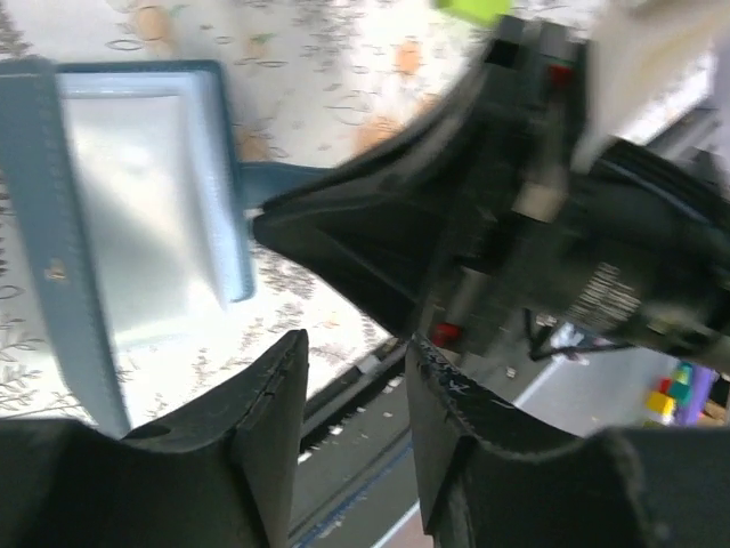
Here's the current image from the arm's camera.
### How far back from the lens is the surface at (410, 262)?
16.8 centimetres.

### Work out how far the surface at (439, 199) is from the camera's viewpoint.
14.4 centimetres.

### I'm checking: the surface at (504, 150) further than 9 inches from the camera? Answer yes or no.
No.

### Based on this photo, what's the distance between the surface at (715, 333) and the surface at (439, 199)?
8.8 centimetres.

